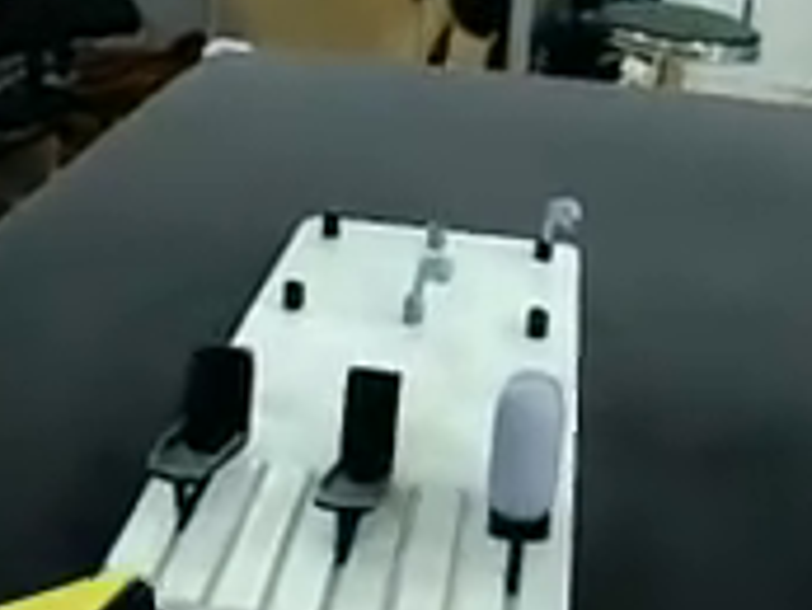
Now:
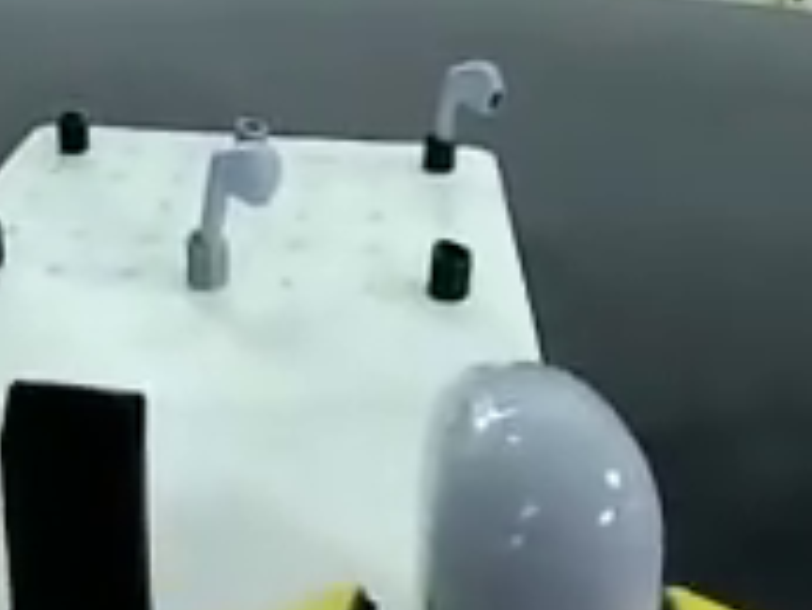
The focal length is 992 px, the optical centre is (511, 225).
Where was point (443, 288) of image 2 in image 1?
[533, 332]
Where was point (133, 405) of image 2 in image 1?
[396, 378]
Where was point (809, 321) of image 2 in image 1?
[738, 361]
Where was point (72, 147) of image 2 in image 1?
[331, 233]
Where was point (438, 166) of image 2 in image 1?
[542, 257]
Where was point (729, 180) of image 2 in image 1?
[727, 268]
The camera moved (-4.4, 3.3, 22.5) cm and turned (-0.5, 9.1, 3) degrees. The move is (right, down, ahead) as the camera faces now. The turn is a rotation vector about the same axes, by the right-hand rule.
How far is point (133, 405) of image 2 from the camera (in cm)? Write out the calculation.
Match in image 1: (396, 378)
Lens distortion: too large to triangulate
Depth by eye ≈ 12.7 cm
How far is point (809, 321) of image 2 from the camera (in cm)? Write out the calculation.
Match in image 1: (738, 361)
Lens distortion: too large to triangulate
Depth by eye ≈ 26.4 cm
